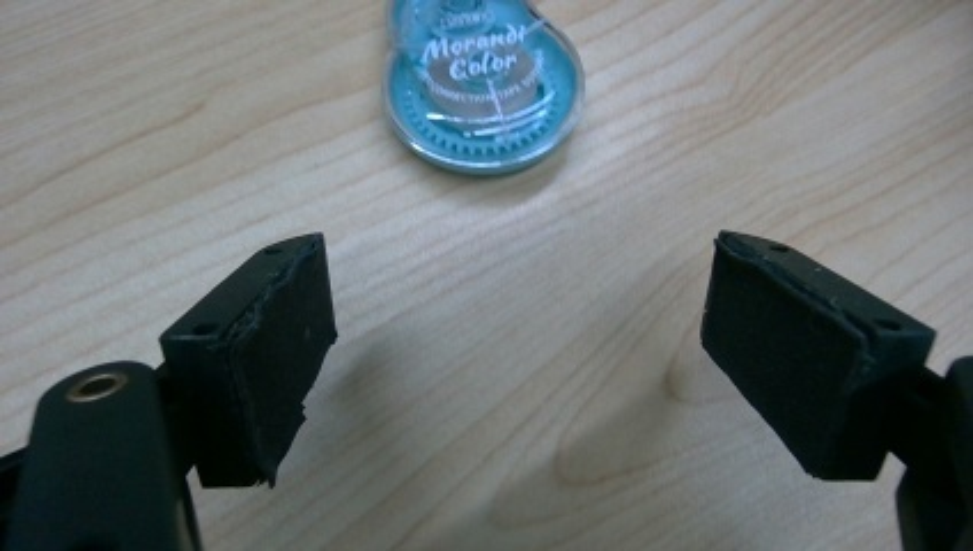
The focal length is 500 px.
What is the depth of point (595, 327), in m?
0.12
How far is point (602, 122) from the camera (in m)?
0.14
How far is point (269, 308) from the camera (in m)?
0.07
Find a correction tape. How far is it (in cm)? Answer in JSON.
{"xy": [485, 79], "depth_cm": 12.2}
